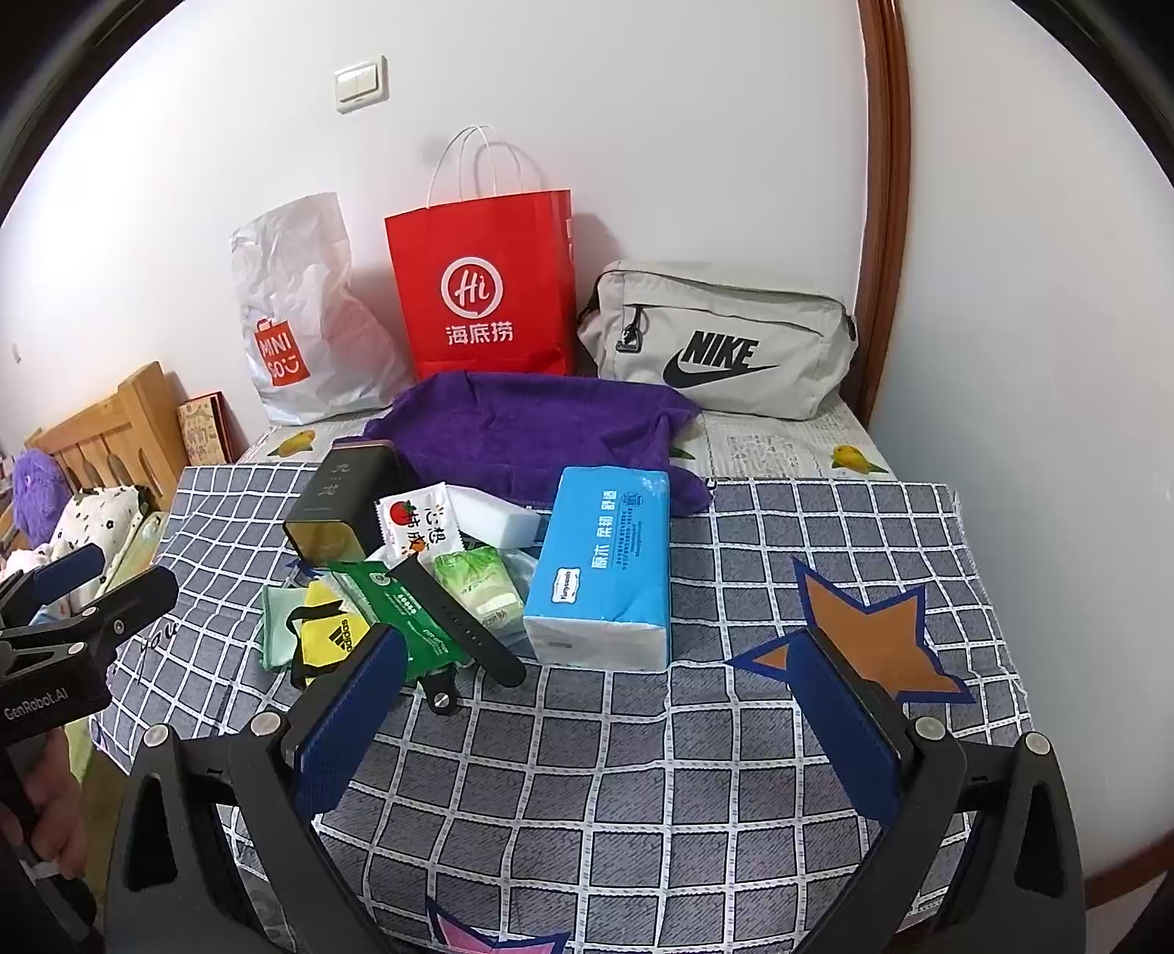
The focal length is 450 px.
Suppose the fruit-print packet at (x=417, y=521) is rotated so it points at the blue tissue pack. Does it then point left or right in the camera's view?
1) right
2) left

1

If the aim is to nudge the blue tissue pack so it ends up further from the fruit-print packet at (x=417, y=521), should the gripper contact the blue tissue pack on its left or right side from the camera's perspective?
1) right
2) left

2

